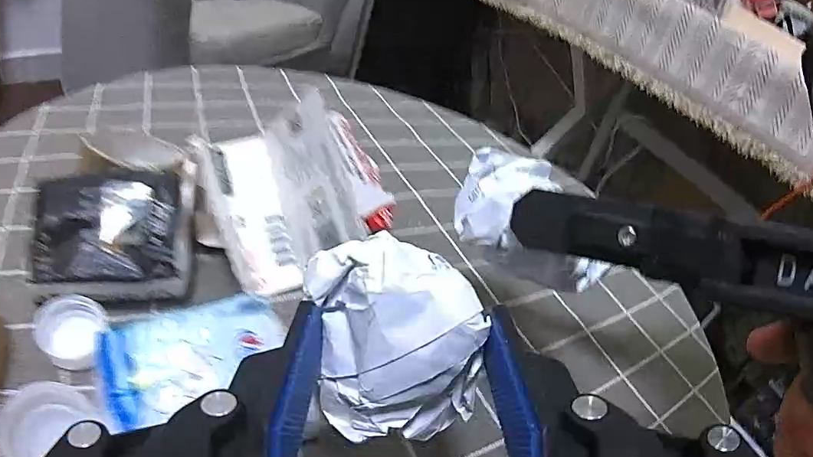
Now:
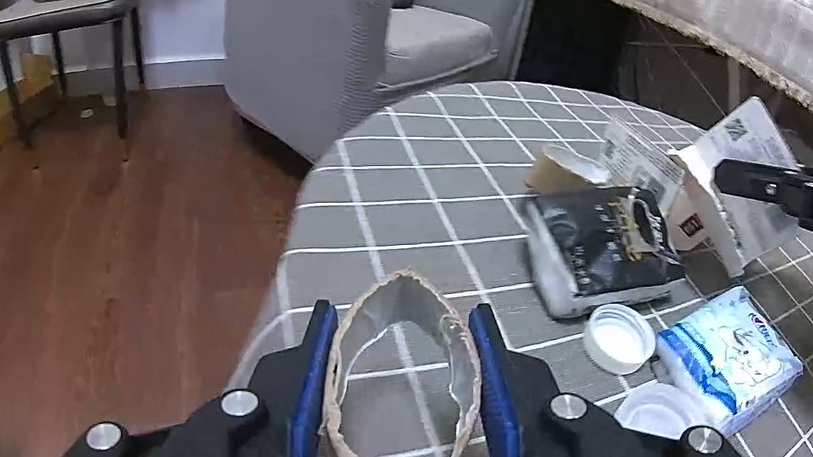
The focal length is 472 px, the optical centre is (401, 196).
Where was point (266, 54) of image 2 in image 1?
[89, 48]
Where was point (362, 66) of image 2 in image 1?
[160, 57]
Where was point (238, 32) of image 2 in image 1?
[69, 26]
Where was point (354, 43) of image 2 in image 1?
[153, 35]
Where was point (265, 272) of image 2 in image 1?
hidden
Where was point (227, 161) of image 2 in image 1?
hidden
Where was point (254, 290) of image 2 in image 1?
hidden
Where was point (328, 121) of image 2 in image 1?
hidden
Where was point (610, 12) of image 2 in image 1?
[463, 0]
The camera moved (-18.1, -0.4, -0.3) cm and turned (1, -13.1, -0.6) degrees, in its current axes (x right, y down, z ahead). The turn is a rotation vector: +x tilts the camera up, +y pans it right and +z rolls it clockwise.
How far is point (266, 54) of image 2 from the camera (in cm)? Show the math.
In image 1: (89, 48)
Lens distortion: too large to triangulate
Estimated depth ≈ 99.7 cm
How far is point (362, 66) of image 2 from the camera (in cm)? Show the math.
In image 1: (160, 57)
Lens distortion: too large to triangulate
Estimated depth ≈ 86.9 cm
